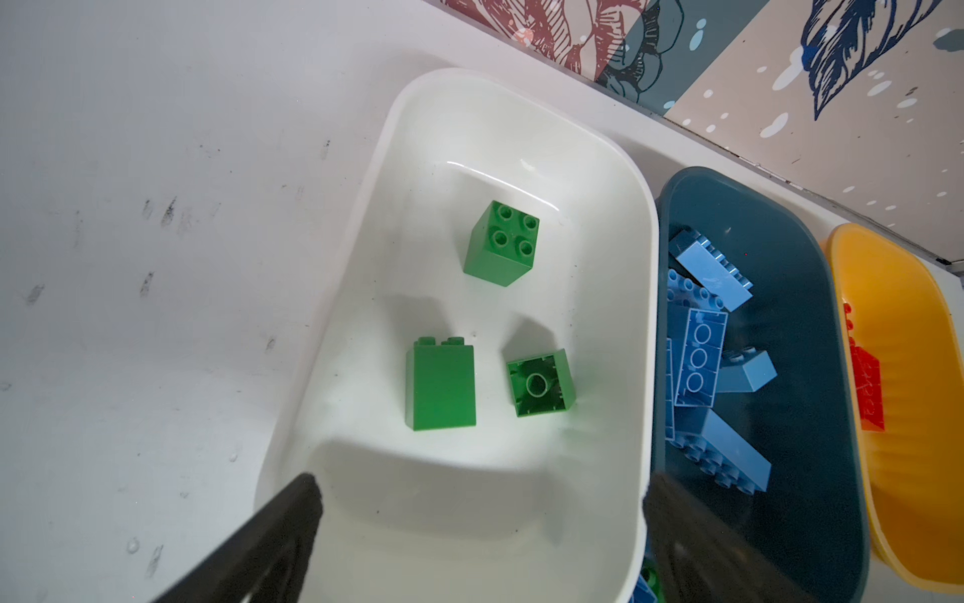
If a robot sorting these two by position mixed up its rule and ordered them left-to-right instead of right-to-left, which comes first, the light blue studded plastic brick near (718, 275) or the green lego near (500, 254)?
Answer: The green lego.
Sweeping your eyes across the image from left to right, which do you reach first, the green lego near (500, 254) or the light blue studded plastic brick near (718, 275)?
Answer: The green lego.
